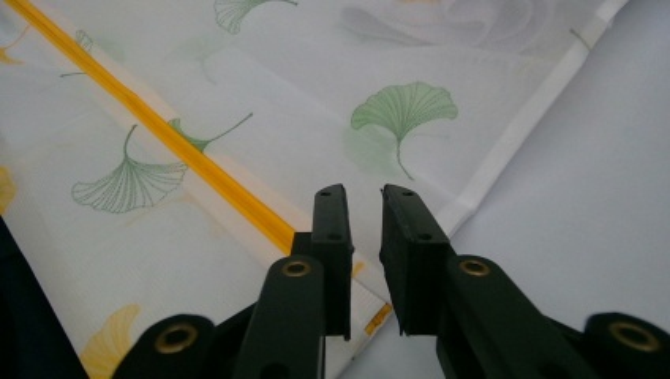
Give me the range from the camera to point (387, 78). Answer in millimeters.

Approx. 204 millimetres.

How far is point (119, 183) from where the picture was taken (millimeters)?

Approx. 186 millimetres.

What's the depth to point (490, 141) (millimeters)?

Approx. 175 millimetres.

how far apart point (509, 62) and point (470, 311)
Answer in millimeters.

Approx. 184 millimetres.

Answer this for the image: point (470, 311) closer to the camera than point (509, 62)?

Yes.

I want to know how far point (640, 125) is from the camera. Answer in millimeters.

Approx. 201 millimetres.

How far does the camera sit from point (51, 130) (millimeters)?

Approx. 208 millimetres.

